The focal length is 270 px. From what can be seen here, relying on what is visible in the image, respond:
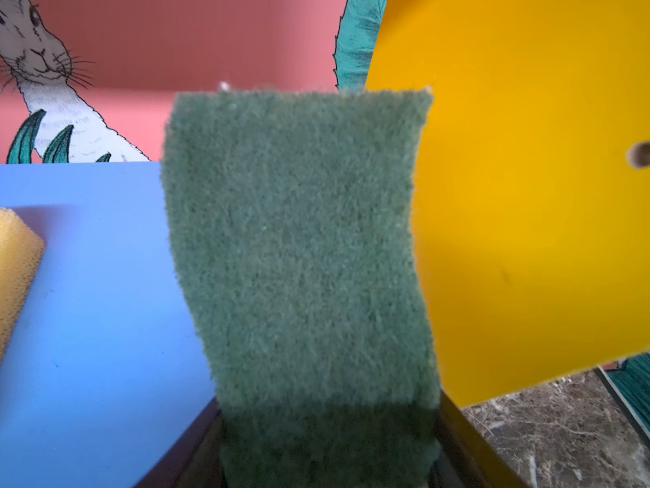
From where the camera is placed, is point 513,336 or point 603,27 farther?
point 513,336

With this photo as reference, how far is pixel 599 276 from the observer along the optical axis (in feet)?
0.259

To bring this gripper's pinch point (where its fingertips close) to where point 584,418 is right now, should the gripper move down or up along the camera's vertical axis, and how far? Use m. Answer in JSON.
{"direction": "down", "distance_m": 0.129}

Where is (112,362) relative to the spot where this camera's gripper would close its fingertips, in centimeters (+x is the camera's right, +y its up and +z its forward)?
(-10.2, -0.5, 3.9)

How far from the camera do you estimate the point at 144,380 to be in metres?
0.133

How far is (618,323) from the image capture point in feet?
0.248

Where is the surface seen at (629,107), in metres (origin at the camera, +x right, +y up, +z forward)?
(0.078, 0.033, 0.069)

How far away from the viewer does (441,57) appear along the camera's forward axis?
0.126 meters

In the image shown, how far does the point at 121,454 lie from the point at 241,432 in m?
0.092

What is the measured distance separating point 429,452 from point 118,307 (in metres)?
0.159

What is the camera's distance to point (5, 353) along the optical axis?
0.129 metres

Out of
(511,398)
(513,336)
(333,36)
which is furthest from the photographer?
(333,36)

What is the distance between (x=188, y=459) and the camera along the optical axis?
6.3 centimetres

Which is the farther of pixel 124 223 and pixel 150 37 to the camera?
pixel 150 37

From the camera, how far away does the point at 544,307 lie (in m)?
0.095

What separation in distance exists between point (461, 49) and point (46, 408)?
230mm

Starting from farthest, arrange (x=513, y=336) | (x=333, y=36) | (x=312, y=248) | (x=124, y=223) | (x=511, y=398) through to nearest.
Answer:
1. (x=333, y=36)
2. (x=511, y=398)
3. (x=124, y=223)
4. (x=513, y=336)
5. (x=312, y=248)

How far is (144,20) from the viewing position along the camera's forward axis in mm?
303

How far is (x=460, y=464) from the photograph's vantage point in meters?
0.065

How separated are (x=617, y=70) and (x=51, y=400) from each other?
0.753 feet

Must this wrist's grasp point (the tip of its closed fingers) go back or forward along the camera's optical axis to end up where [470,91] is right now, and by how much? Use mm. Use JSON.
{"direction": "forward", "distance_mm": 17}

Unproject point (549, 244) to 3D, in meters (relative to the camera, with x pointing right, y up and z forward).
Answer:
(0.075, 0.000, 0.091)

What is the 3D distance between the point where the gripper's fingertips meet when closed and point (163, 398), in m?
0.084

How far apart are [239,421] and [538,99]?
0.125 meters

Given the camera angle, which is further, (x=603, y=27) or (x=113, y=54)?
(x=113, y=54)

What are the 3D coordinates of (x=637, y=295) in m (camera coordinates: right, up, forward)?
(0.081, -0.012, 0.071)
